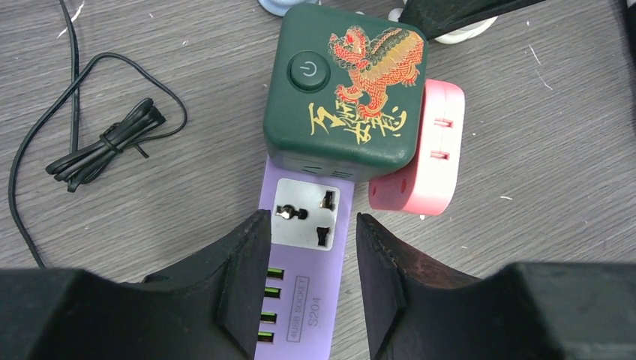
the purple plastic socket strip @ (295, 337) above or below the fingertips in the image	below
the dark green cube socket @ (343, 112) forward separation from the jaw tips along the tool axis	9 mm
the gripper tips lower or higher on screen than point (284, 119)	lower
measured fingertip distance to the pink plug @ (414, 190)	50 mm
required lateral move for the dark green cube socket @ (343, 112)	right
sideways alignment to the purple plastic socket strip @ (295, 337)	left: 9 mm
